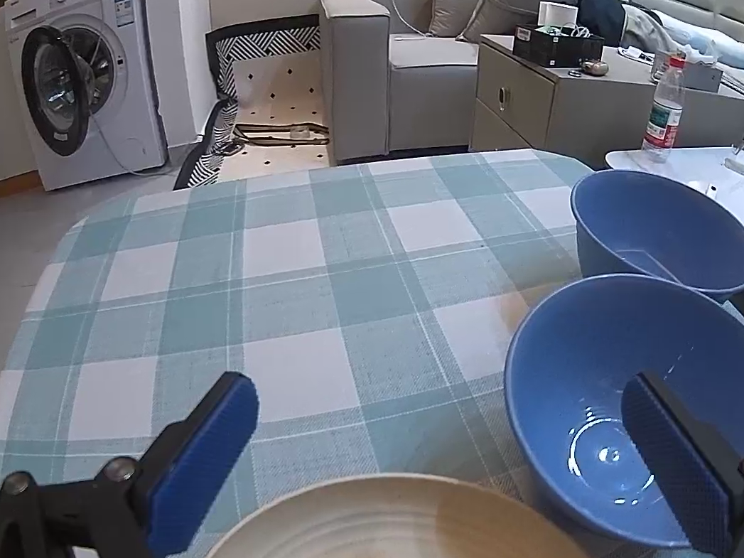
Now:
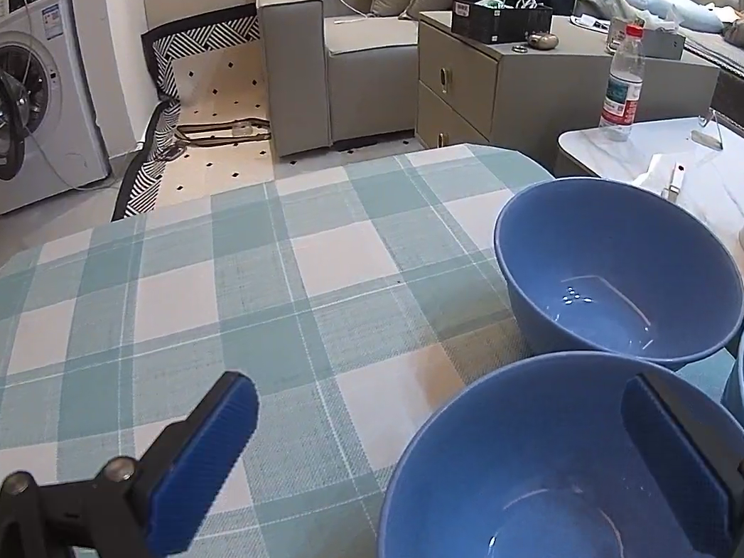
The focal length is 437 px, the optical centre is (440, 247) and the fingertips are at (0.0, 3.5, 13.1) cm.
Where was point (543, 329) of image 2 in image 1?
[609, 263]
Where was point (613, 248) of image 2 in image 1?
[658, 228]
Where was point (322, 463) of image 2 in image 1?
[422, 374]
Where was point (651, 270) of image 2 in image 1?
[688, 248]
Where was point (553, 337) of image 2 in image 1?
[618, 270]
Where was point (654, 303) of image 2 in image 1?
[691, 275]
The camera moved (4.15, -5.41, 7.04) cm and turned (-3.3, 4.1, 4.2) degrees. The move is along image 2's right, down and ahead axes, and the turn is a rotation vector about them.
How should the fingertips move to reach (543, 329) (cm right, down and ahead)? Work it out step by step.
In image 1: (609, 263)
Lens distortion: small
Corrected for the turn = (609, 263) rotated by (3.3, -4.1, -4.2) degrees = (574, 227)
Parallax in y = 227 − 329 = -102 px
Pixels from centre = 227 − 247 = -20 px
Depth = (focal length × move down − pixels from centre × move ahead) ÷ parallax = (437 × (-5.41) − (-20) × 7.04) ÷ (-102) = (-2364.17 − (-140.8)) ÷ (-102) = -2223.37 ÷ (-102) = 21.8 cm
Right of the camera ≈ 5.4 cm
Down from the camera ≈ 4.2 cm
From the fingertips = (right, down, depth) − fingertips = (5.4, 4.2, 21.8) − (0.0, 3.5, 13.1) = (5.4, 0.7, 8.7) cm
Between the fingers? no
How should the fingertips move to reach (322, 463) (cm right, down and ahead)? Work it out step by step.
In image 1: (422, 374)
Lens distortion: too large to triangulate
Depth by eye ≈ 22.5 cm
Right of the camera ≈ -6.9 cm
Down from the camera ≈ 12.6 cm
From the fingertips = (right, down, depth) − fingertips = (-6.9, 12.6, 22.5) − (0.0, 3.5, 13.1) = (-6.9, 9.1, 9.4) cm
Between the fingers? no
